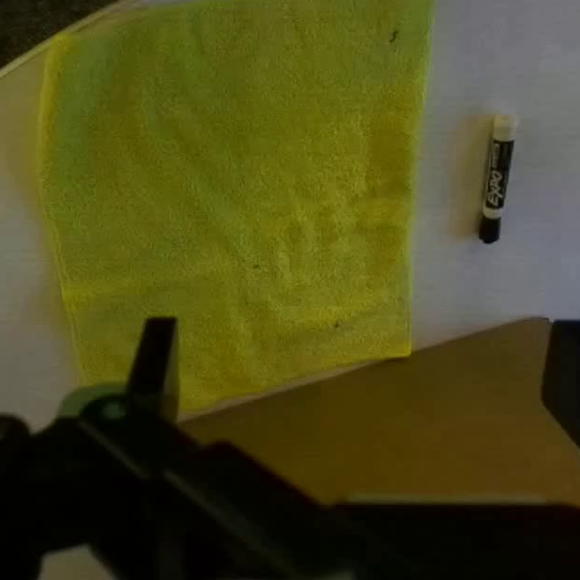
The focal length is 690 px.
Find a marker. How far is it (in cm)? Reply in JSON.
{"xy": [498, 177], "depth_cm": 60.5}
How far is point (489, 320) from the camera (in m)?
0.692
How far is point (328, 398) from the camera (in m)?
0.662
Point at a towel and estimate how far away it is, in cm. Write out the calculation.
Pixel: (240, 177)
Opposite edges: (43, 228), (413, 173)
Span in pixels = sqrt((413 - 43)^2 + (228 - 173)^2) = 374 px
Actual span: about 30.7 cm
Depth = focal length * actual span / span in pixels = 690 * 30.7 / 374 = 56.6 cm
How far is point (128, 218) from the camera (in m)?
0.543
